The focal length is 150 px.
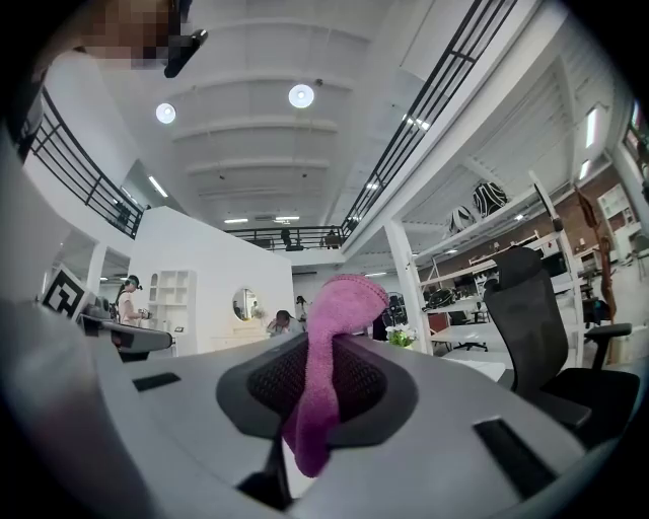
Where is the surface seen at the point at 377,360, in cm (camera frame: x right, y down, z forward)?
(2.7, 5.0, 6.4)

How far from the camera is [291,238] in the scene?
501.2 centimetres

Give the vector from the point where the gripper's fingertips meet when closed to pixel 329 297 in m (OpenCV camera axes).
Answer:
(0.011, -0.025, -0.001)

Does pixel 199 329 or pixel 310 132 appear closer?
pixel 199 329

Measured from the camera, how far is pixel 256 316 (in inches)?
98.78

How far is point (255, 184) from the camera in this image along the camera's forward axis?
5456 millimetres

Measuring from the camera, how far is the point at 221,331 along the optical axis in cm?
222.4

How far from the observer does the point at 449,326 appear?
202.6cm

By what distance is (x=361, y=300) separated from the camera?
4.04 inches

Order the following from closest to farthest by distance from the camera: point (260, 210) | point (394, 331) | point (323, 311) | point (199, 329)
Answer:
1. point (323, 311)
2. point (394, 331)
3. point (199, 329)
4. point (260, 210)

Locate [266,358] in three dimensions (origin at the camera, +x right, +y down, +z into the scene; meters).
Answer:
(-0.027, 0.048, 0.063)

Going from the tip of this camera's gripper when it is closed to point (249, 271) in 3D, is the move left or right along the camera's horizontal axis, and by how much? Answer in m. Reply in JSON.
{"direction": "left", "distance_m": 1.386}

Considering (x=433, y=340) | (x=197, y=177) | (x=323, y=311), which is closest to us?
(x=323, y=311)

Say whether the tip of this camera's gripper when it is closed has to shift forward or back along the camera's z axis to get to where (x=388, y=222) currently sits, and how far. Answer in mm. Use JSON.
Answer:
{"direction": "forward", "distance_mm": 2518}

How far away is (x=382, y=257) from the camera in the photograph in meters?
5.48

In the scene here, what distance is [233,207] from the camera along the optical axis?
637.0 centimetres

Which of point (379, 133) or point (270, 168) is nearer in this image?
point (379, 133)

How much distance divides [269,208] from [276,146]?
3.07 metres

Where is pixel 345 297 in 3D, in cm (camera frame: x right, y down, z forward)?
(1.6, 2.8, 10.4)

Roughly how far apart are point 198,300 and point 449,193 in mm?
5023

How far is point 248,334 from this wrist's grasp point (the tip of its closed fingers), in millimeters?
2836

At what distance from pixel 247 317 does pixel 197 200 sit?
6.18m

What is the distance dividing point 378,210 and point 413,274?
135.1cm

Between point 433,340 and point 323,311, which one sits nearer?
point 323,311

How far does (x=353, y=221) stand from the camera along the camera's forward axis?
4.61 metres

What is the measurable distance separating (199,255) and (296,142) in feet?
14.36

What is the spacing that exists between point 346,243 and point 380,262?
2.03 m
